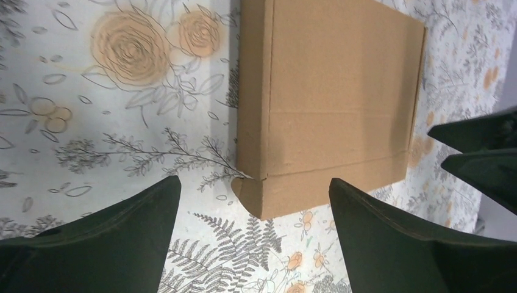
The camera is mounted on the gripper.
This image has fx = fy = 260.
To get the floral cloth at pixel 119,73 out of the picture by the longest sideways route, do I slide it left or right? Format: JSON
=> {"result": "right"}
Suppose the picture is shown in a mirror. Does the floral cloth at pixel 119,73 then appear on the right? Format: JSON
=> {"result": "yes"}
